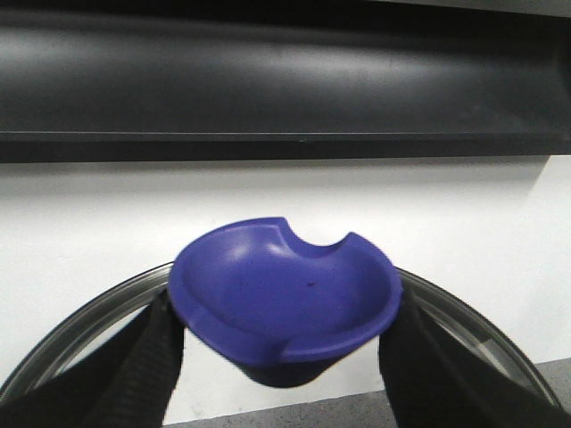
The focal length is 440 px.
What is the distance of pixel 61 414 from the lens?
2.43 inches

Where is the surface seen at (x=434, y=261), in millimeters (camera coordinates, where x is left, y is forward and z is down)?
(-165, 492, 73)

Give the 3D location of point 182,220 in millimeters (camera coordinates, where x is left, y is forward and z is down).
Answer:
(95, 402, 22)

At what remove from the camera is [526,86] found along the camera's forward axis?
16.19 inches

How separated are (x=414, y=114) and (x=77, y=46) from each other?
0.868 feet

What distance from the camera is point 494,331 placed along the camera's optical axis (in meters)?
0.212

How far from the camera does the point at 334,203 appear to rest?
441 mm

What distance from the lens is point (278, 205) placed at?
0.426m

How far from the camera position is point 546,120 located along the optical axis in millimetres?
412

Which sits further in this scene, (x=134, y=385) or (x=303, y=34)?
(x=303, y=34)

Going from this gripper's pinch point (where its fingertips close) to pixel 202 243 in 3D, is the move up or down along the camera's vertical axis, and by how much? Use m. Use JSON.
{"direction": "up", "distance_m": 0.020}

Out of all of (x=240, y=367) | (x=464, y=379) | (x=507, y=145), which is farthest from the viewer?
(x=507, y=145)

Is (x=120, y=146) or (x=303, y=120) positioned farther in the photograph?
(x=303, y=120)

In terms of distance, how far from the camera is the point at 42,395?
0.067 metres

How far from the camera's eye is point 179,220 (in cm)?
40.2

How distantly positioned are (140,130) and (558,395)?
1.867ft

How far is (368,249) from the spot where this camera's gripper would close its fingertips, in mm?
32

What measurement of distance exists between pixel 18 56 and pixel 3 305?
8.44 inches

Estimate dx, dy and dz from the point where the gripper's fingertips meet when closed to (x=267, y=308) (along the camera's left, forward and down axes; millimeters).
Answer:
(4, -2, -4)

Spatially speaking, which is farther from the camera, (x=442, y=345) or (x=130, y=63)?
(x=130, y=63)

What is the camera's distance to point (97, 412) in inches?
2.55

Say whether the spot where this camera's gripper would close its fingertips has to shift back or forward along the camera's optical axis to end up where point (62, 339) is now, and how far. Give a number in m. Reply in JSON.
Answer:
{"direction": "forward", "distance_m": 0.077}

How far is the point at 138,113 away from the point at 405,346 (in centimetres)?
26.7

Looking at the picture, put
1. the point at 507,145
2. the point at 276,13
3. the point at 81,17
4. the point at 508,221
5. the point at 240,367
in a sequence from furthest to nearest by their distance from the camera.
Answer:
the point at 508,221, the point at 507,145, the point at 276,13, the point at 81,17, the point at 240,367

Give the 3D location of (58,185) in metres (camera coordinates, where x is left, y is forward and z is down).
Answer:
(0.187, 0.365, -0.009)

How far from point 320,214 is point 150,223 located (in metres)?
0.163

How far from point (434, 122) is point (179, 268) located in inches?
12.57
